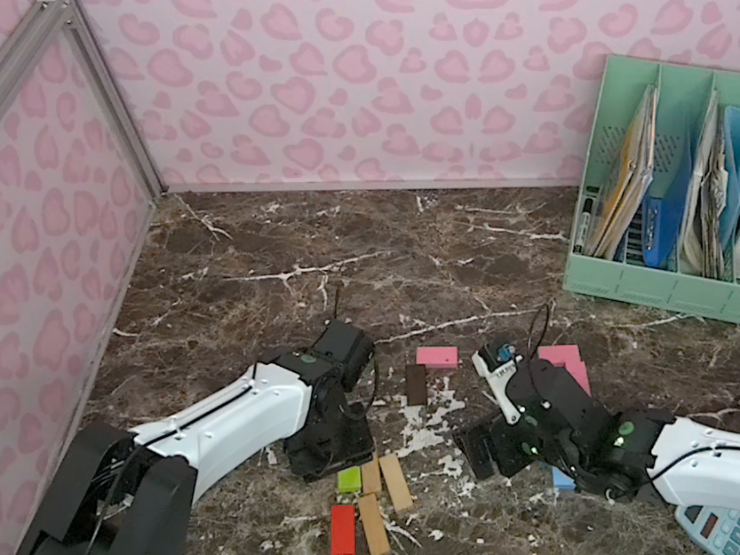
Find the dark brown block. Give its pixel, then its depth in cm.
(417, 375), 97.4 cm
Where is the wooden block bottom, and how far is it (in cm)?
(374, 528), 84.0 cm
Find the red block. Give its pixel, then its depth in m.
(343, 519), 0.857 m
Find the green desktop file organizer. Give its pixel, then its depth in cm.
(693, 186), 93.3 cm
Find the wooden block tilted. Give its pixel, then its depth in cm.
(398, 487), 87.2 cm
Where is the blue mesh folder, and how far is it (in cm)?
(661, 213), 117.5 cm
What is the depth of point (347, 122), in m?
1.173
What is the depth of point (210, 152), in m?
1.222
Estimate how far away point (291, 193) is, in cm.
124.2
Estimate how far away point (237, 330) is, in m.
1.045
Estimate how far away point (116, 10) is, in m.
1.007
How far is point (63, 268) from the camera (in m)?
1.007
